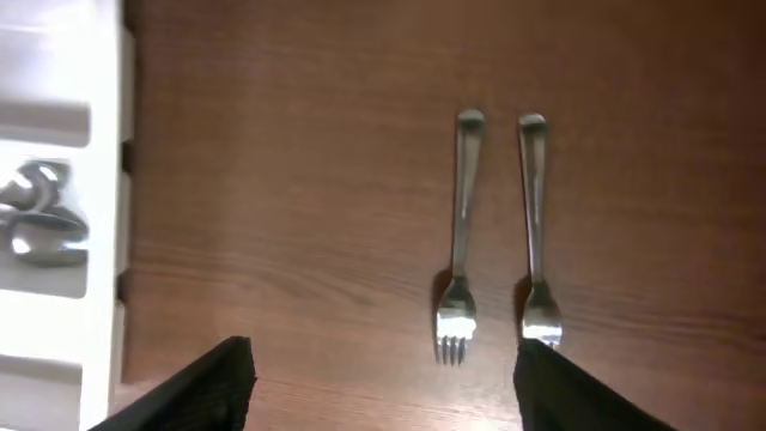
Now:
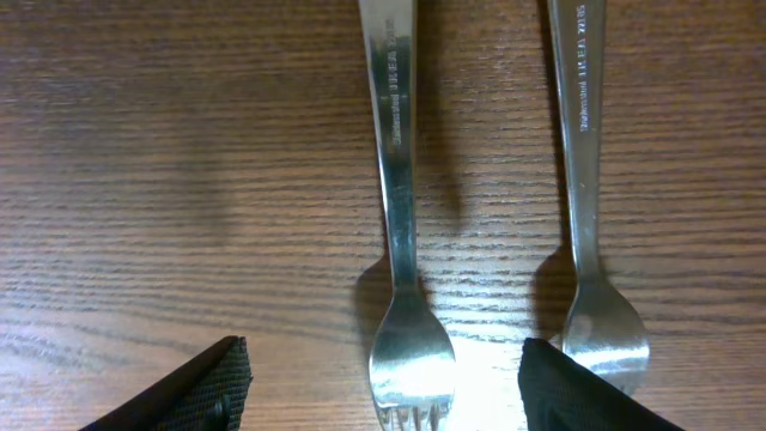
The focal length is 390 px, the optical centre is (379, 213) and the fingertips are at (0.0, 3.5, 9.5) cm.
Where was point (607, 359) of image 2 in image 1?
[545, 334]
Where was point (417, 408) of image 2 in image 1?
[455, 338]
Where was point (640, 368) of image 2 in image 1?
[558, 339]
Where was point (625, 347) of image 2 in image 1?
[552, 327]
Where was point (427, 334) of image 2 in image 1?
[467, 305]
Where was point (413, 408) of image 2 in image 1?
[452, 337]
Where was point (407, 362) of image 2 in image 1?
[455, 317]
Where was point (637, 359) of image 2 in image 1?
[557, 335]
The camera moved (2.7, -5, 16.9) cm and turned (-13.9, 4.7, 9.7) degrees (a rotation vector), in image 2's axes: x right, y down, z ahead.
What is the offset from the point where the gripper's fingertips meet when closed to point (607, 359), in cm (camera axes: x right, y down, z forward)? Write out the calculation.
Match in image 1: (545, 334)
Lens distortion: small
Without the rotation = (545, 334) rotated by (13.9, -4.7, -9.7) degrees = (512, 209)
Parallax in y = 209 − 359 = -150 px
Pixels from centre = 209 − 213 = -4 px
Depth = (focal length × move down − pixels from centre × move ahead) / parallax = (390 × (-5) − (-4) × 16.9) / (-150) = (-1950 − (-67.6)) / (-150) = -1882.4 / (-150) = 12.5 cm
Right of the camera = (x − centre x) × depth / focal length = (607 − 379) × 12.5 / 390 = 7.3 cm
Down from the camera = (y − centre y) × depth / focal length = (359 − 213) × 12.5 / 390 = 4.7 cm
Offset = (right, down, depth) − fingertips = (7.3, 4.7, 12.5) − (0.0, 3.5, 9.5) = (7.3, 1.2, 3.0) cm
Would the fingertips close on that exact spot? no
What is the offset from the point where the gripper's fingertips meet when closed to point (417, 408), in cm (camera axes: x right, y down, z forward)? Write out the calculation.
Match in image 1: (455, 338)
Lens distortion: small
Without the rotation = (455, 338) rotated by (13.9, -4.7, -9.7) degrees = (431, 228)
Parallax in y = 228 − 408 = -180 px
Pixels from centre = 228 − 213 = 15 px
Depth = (focal length × move down − pixels from centre × move ahead) / parallax = (390 × (-5) − 15 × 16.9) / (-180) = (-1950 − 253.5) / (-180) = -2203.5 / (-180) = 12.2 cm
Right of the camera = (x − centre x) × depth / focal length = (417 − 379) × 12.2 / 390 = 1.2 cm
Down from the camera = (y − centre y) × depth / focal length = (408 − 213) × 12.2 / 390 = 6.1 cm
Offset = (right, down, depth) − fingertips = (1.2, 6.1, 12.2) − (0.0, 3.5, 9.5) = (1.2, 2.6, 2.7) cm
Would the fingertips close on that exact spot? no
